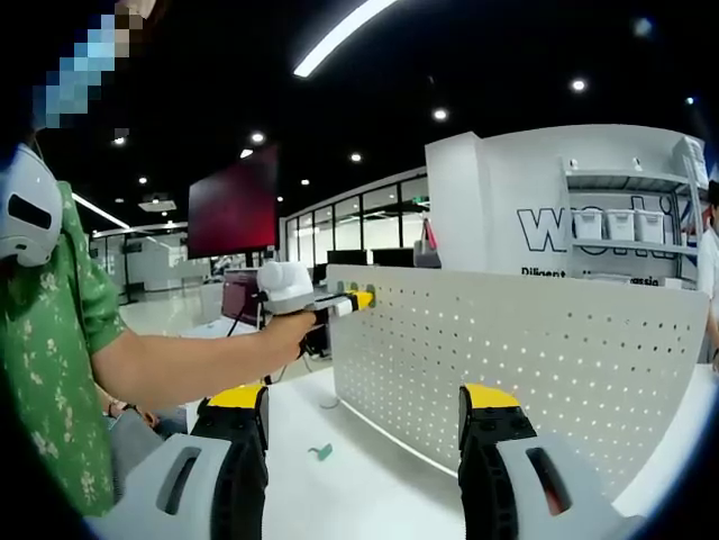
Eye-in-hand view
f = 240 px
Given the pegboard at x=540, y=338 and the spot at x=415, y=196, return the one closer to the camera. Answer in a sentence. Out of the pegboard at x=540, y=338 and the spot at x=415, y=196, closest to the camera is the pegboard at x=540, y=338.
I need to know if the spot at x=419, y=289 is closer than 0.2 m to the camera. Yes or no? No
what is distance between the spot at x=537, y=412 and the white table at x=360, y=473
(in m) Reply in plain English. Straight-line distance, the spot at x=537, y=412 to the white table at x=360, y=473: 0.327 m.
Is the spot at x=296, y=374 or the spot at x=383, y=284 the nearer one? Answer in a sentence. Looking at the spot at x=296, y=374 and the spot at x=383, y=284, what sits nearer the lens is the spot at x=383, y=284.
Determine whether the white table at x=360, y=473 is positioned at a distance of less than 0.5 m from the camera. Yes or no? Yes
Distance of the spot at x=439, y=234 from the lens in m? Answer in a sentence. The estimated depth of the spot at x=439, y=234 from the camera is 2.688 m.
Say the depth of the spot at x=537, y=412. (in m) Answer in a sentence. The distance from the camera to the spot at x=537, y=412 is 0.204 m.
In this picture, how far from the camera is the spot at x=456, y=253 in m? Answer in a sentence. In camera coordinates, the spot at x=456, y=253 has a depth of 2.540 m.
